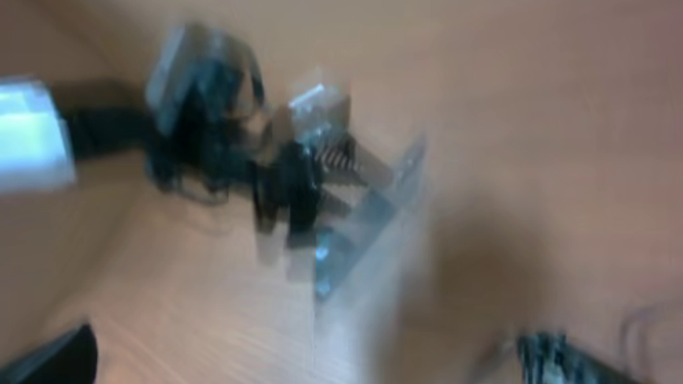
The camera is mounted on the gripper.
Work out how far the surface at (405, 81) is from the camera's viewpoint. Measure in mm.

609 mm

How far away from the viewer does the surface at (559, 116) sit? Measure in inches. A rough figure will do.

17 in

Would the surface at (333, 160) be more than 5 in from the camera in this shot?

Yes

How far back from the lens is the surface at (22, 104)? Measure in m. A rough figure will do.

0.27 m

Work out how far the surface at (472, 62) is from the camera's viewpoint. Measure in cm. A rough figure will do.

56 cm

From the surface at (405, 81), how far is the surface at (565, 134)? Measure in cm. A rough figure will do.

24 cm

